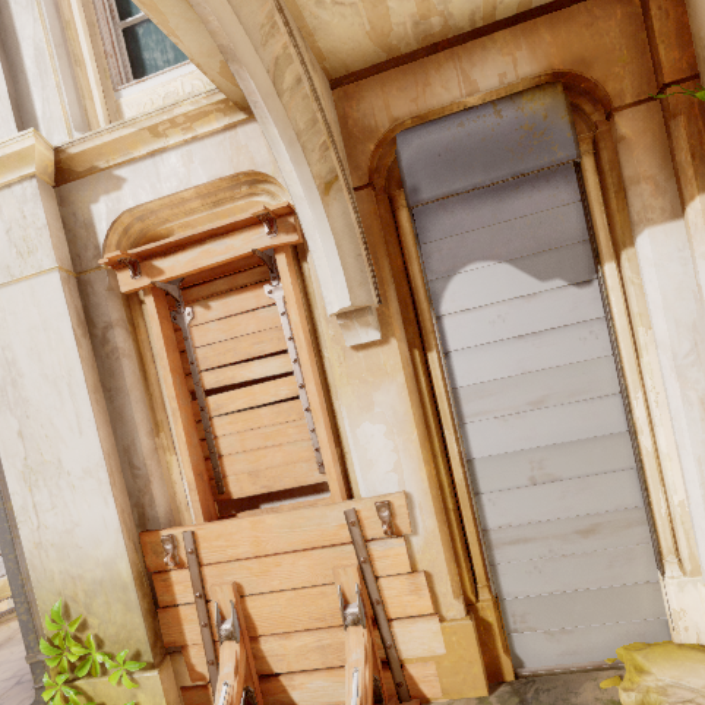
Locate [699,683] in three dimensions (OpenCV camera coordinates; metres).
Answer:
(2.14, 2.04, 2.54)

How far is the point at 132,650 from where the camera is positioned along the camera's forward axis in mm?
3711

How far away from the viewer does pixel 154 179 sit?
12.9ft

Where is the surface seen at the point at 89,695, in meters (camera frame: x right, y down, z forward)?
(-2.10, 2.78, 3.76)

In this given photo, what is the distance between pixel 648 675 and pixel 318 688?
2.39 m

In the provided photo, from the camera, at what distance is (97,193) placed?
408 centimetres

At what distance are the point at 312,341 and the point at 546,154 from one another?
2.15 m

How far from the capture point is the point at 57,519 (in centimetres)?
389

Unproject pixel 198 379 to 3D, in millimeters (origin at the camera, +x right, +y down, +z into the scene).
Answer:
(-1268, 246, 4041)

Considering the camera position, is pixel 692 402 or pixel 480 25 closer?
pixel 692 402

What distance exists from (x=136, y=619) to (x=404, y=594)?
2.14m

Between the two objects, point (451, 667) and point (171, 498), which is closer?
point (451, 667)

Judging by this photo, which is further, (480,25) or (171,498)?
(171,498)

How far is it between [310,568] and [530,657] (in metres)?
1.81

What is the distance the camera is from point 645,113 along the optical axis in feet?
9.79

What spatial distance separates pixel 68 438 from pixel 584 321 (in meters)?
4.04

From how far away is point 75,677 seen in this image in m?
3.85

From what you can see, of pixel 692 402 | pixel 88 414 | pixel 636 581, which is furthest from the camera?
pixel 88 414

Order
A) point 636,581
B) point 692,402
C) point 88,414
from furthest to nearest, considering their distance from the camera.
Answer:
point 88,414 → point 636,581 → point 692,402

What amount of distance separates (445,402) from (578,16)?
269 centimetres

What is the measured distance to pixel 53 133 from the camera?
418 centimetres

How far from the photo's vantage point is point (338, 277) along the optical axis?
3.15m

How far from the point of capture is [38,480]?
3.94 metres
